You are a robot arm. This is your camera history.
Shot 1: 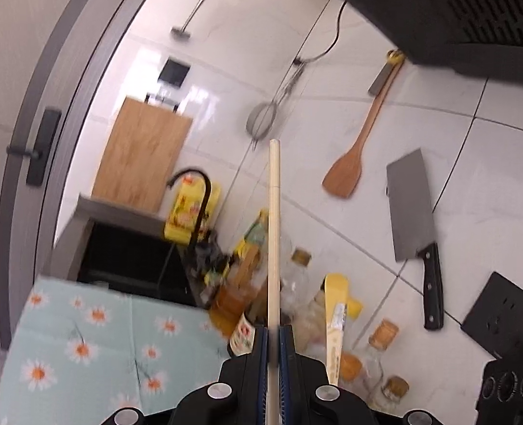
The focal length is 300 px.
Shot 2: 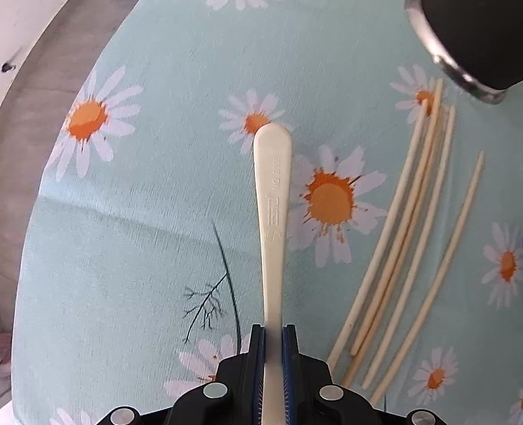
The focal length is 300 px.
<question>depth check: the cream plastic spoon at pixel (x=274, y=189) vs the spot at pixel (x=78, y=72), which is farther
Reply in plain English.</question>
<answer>Between the spot at pixel (x=78, y=72) and the cream plastic spoon at pixel (x=274, y=189), the one that lies farther from the camera is the spot at pixel (x=78, y=72).</answer>
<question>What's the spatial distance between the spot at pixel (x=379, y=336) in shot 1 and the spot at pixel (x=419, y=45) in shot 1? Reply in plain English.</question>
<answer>From the spot at pixel (x=379, y=336) in shot 1 to the spot at pixel (x=419, y=45) in shot 1 it is 51.7cm.</answer>
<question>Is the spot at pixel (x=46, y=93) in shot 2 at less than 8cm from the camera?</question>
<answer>no</answer>
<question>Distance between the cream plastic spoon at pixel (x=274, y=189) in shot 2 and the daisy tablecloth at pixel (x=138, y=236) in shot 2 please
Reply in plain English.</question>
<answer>The Euclidean distance from the cream plastic spoon at pixel (x=274, y=189) in shot 2 to the daisy tablecloth at pixel (x=138, y=236) in shot 2 measures 6.8cm.</answer>
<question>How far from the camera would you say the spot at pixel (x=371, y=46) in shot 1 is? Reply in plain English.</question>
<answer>The depth of the spot at pixel (x=371, y=46) in shot 1 is 68.0cm.</answer>
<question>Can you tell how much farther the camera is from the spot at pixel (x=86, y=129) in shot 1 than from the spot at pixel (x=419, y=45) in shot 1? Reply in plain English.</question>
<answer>Subtracting the depth of the spot at pixel (x=419, y=45) in shot 1 from that of the spot at pixel (x=86, y=129) in shot 1 gives 43.2cm.</answer>
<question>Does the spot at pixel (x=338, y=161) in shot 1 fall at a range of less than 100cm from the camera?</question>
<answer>yes</answer>
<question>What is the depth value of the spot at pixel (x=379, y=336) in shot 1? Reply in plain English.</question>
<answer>The distance between the lens and the spot at pixel (x=379, y=336) in shot 1 is 37.0cm.</answer>
